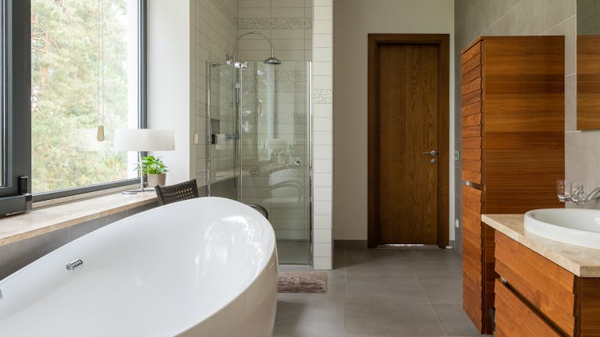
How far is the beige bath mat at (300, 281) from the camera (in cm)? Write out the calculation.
Edge pixels: (277, 281), (327, 281)
Actual size ~ 36.8 cm
Apparent size = 327 - 277 = 50 px
Focal length ~ 430 px
Depth = focal length * actual size / apparent size = 430 * 36.8 / 50 = 316.5 cm
